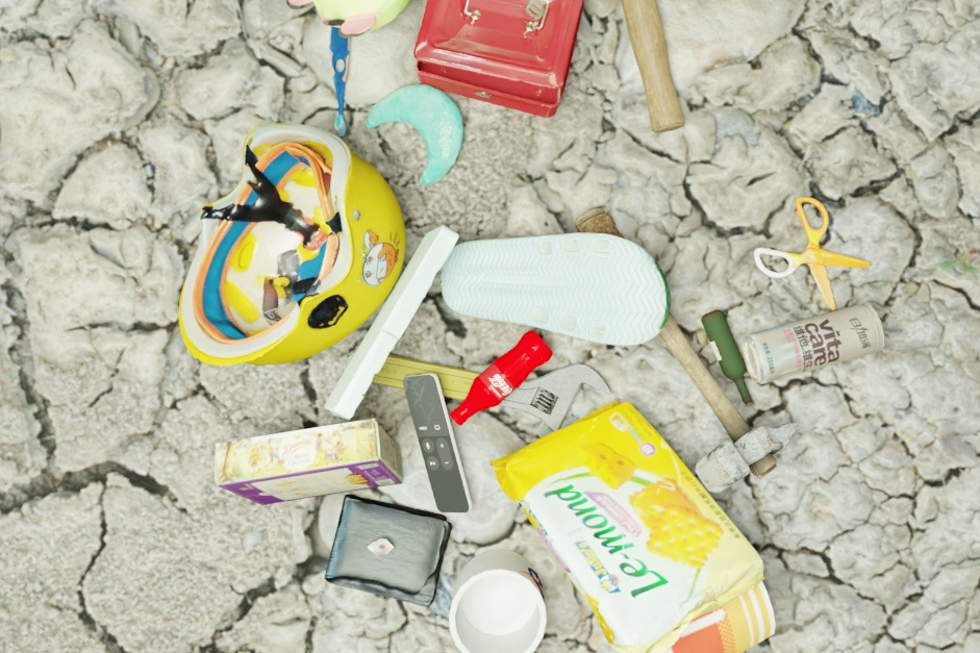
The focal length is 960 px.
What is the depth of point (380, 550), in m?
0.956
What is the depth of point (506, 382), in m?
0.942
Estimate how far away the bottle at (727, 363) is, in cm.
99.8
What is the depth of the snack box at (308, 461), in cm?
91.2
